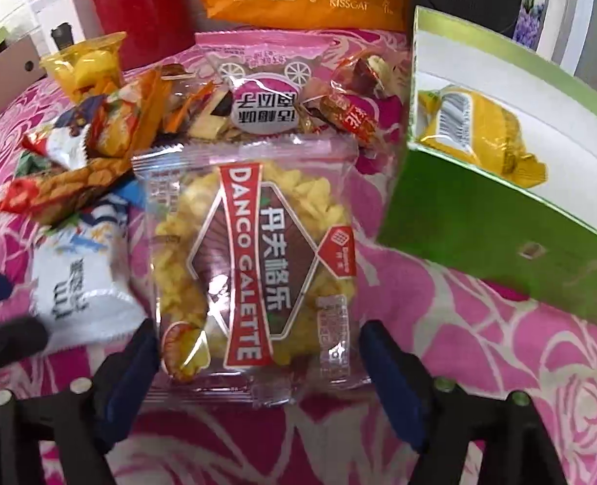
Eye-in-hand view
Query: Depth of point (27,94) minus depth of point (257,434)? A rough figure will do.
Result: About 0.23 meters.
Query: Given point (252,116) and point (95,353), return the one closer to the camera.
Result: Point (95,353).
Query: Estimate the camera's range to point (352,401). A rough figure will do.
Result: About 0.11 meters.
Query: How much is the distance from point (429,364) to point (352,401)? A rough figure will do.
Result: About 0.04 meters.
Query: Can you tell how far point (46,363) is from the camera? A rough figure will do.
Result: About 0.11 meters.
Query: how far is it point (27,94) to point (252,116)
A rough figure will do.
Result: About 0.54 meters.
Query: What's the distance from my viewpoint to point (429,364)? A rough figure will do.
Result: About 0.12 meters.
